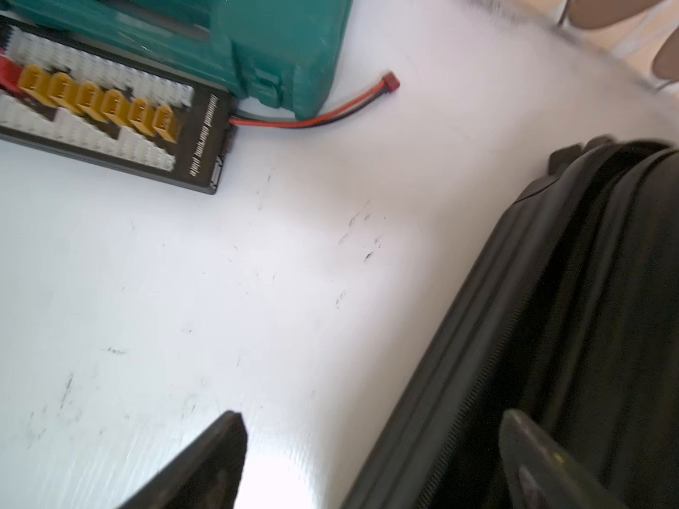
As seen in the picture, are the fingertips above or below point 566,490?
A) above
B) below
A
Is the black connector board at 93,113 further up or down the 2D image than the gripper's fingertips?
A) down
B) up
B
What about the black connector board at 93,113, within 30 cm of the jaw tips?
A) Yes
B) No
A
